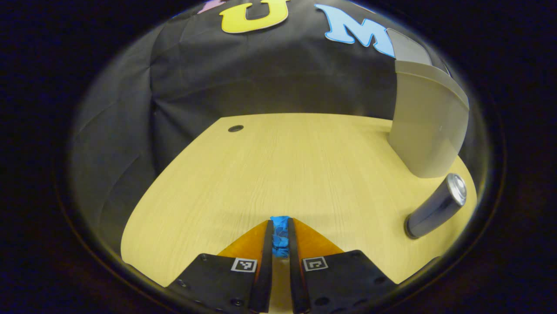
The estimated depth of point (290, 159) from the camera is 0.320 m.
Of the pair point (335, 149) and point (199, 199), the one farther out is point (335, 149).
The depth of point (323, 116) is 0.533 m.
